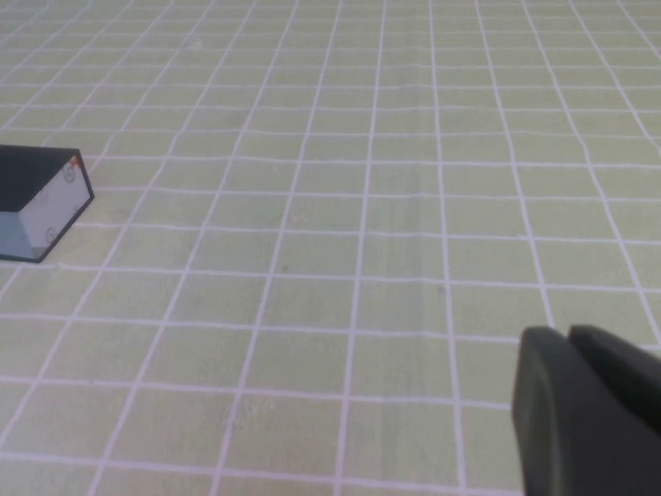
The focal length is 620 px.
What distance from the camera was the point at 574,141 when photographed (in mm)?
451

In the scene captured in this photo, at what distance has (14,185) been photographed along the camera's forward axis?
359mm

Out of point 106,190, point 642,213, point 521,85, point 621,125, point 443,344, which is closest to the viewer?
point 443,344

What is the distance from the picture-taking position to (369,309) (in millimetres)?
327

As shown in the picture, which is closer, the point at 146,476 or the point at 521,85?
the point at 146,476

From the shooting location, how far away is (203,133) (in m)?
0.483

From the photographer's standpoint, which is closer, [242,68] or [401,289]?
[401,289]

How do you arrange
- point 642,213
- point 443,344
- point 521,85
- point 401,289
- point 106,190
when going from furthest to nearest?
1. point 521,85
2. point 106,190
3. point 642,213
4. point 401,289
5. point 443,344

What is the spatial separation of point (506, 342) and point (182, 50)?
45.7 cm

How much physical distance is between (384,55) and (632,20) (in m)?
0.255

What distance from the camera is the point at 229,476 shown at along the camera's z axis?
0.256m

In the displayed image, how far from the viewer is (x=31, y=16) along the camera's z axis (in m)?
0.717

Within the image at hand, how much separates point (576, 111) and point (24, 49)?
0.529 meters

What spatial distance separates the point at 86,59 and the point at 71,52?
0.094ft

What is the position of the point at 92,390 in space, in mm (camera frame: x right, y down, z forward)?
(-110, 60, 294)

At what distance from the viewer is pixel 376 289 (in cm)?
33.9

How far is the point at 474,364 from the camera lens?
0.296 metres

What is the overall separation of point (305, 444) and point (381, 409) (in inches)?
1.47

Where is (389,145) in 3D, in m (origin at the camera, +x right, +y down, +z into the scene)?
(0.045, -0.085, 0.458)

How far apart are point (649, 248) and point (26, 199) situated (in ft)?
1.142

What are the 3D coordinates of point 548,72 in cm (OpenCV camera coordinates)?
(18.9, -16.1, 54.1)

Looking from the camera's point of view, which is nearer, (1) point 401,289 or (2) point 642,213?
(1) point 401,289

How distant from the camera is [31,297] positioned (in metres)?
0.344
